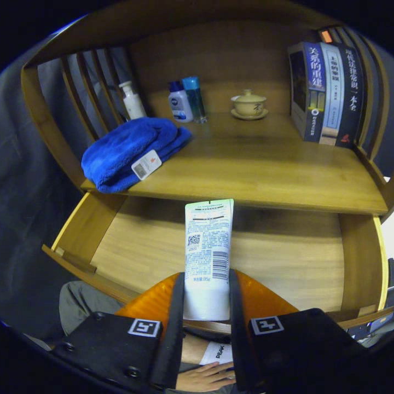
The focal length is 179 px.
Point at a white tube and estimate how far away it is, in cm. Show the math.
Location: (208, 256)
Endpoints: (184, 259), (229, 259)
Size in the image = 229 - 184 = 45 px
Actual size ≈ 3.6 cm
Depth = focal length × actual size / size in the image = 179 × 3.6 / 45 = 14.3 cm
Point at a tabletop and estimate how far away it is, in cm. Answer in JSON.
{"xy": [268, 170], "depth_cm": 24.5}
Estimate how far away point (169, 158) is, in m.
0.314
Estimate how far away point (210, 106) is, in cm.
44.6
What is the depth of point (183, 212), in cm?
37.5
